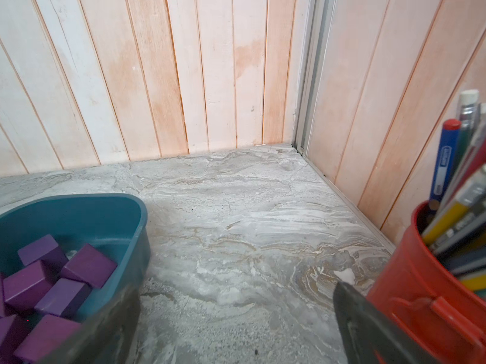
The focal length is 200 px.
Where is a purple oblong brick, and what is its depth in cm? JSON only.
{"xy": [69, 292], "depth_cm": 20.7}
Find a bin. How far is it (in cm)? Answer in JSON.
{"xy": [456, 326], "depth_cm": 10.2}
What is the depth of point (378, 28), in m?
0.288
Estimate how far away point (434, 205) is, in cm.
14.1
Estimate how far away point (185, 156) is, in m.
0.453
